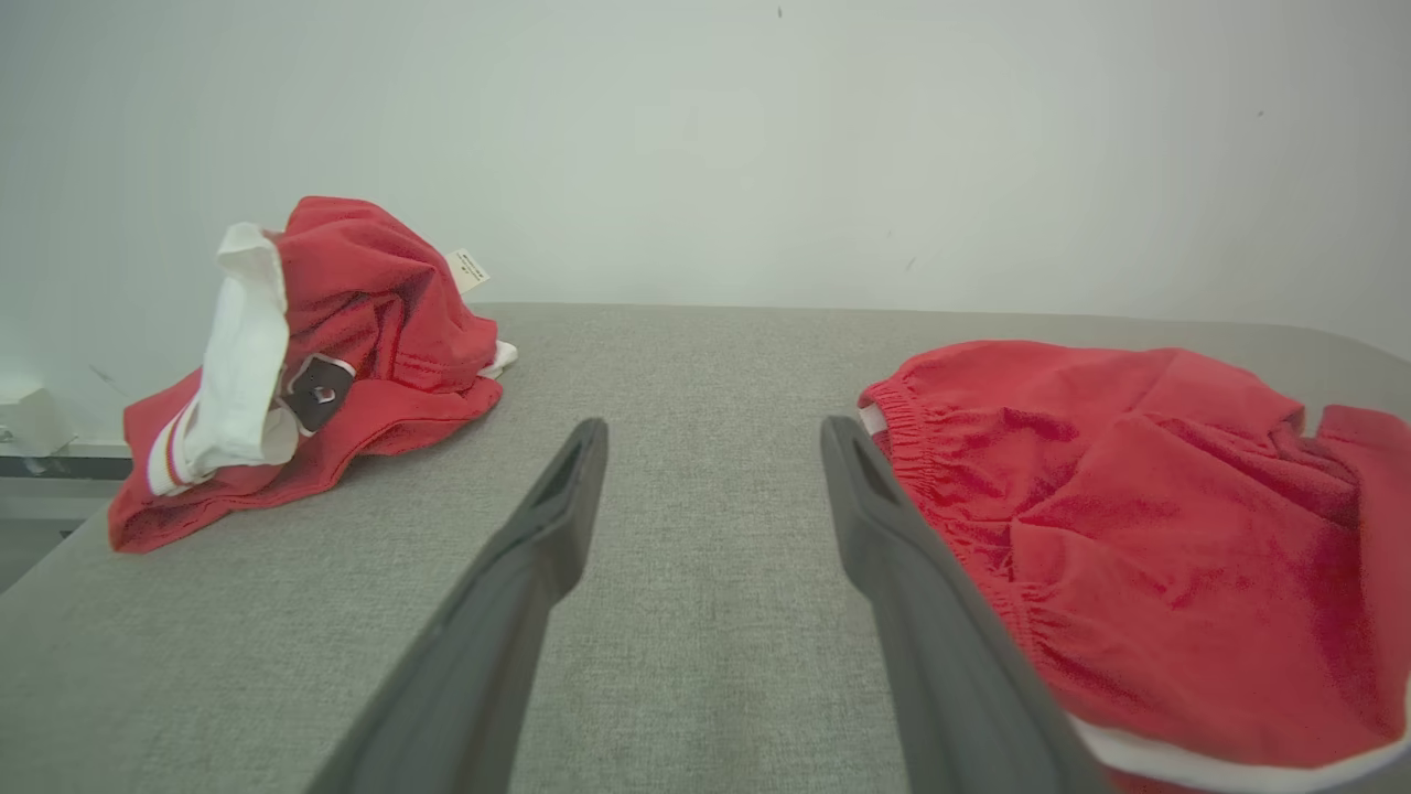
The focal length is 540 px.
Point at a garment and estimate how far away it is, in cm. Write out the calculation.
Position in the image: (349, 360)
Edges: (231, 228), (329, 488)
Size in pixels = √((329 − 231)² + (488 − 228)²) = 278 px
Real size ≈ 12.3 cm
Depth = focal length × real size ÷ size in pixels = 540 × 12.3 ÷ 278 = 23.9 cm
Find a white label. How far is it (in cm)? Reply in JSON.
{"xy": [463, 260], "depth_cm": 35.1}
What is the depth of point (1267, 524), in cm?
22.6
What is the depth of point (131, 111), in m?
0.521
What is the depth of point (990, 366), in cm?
31.2
